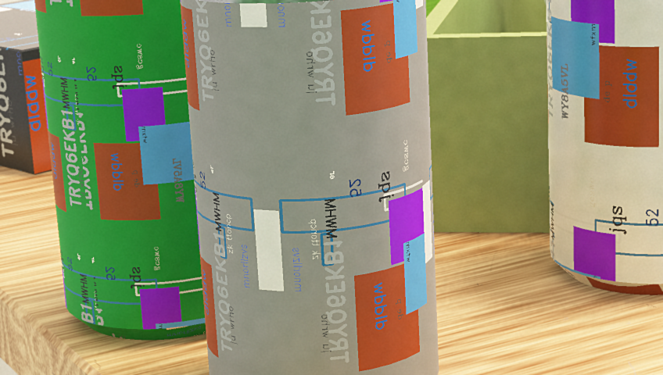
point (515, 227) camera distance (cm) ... 57.8
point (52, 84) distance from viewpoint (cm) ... 47.5
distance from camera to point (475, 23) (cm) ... 72.2
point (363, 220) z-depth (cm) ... 39.8
